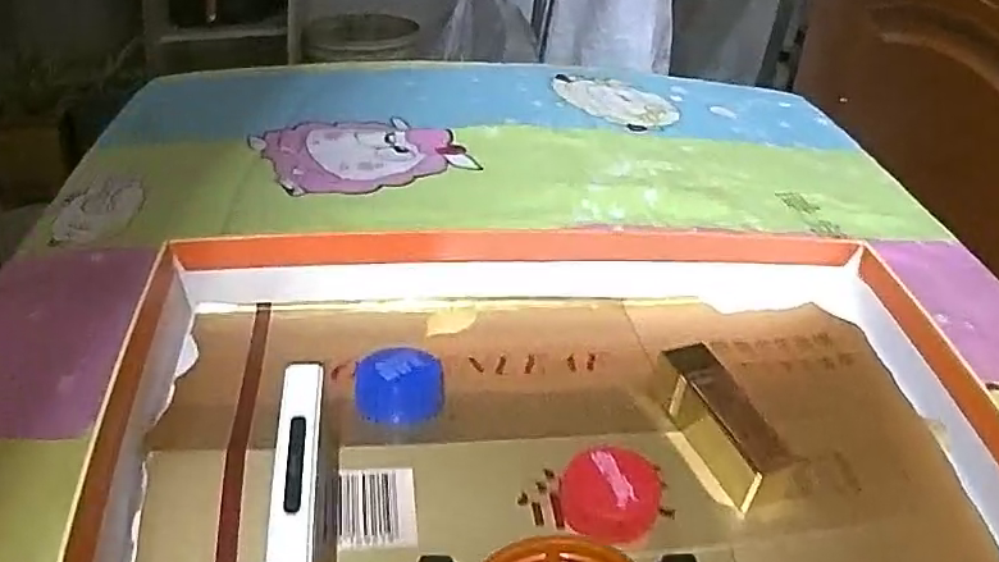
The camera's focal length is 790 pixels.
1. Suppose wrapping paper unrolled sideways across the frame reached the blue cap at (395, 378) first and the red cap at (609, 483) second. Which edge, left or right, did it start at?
left
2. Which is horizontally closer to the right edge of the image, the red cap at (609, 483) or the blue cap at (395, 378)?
the red cap
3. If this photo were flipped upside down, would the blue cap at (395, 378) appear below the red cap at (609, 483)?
yes
